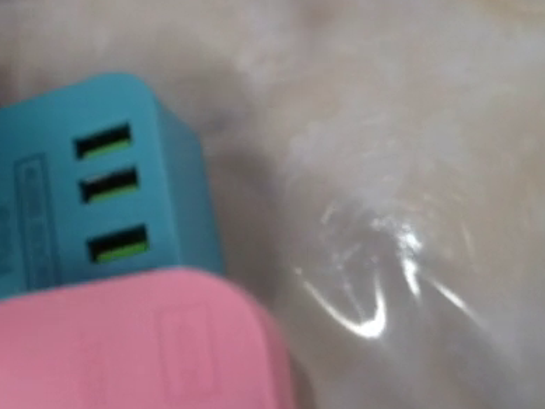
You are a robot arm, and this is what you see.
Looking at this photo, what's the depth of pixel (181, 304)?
10.9 cm.
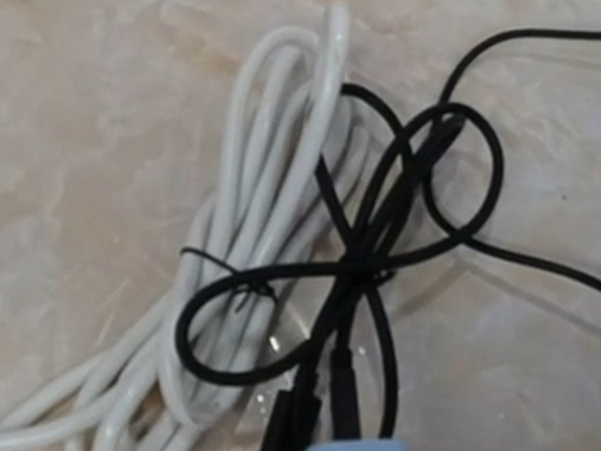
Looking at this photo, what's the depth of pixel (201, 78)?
33.4 cm.
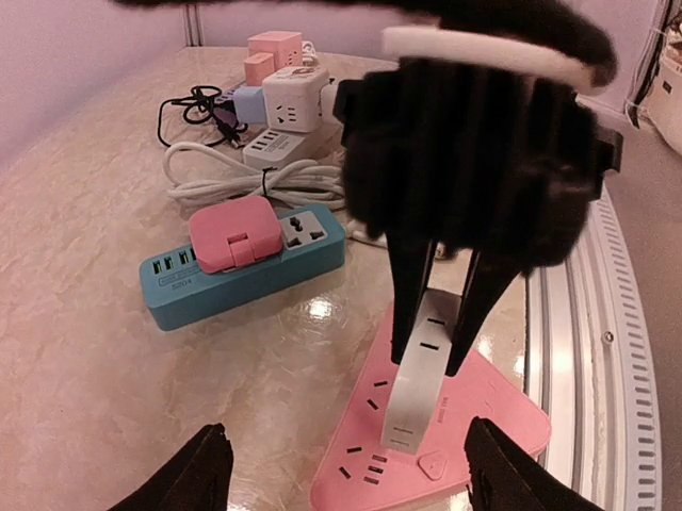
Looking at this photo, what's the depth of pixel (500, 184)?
10.1 cm.
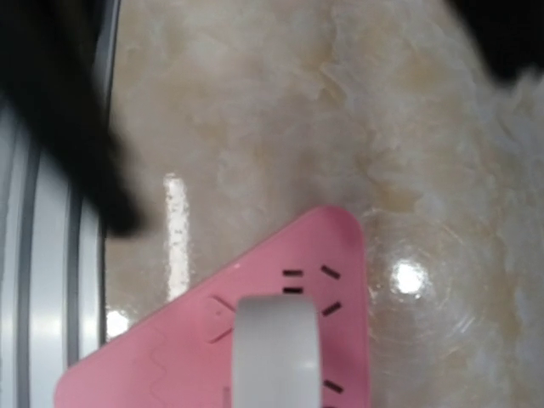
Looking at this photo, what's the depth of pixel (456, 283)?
18.2 cm.
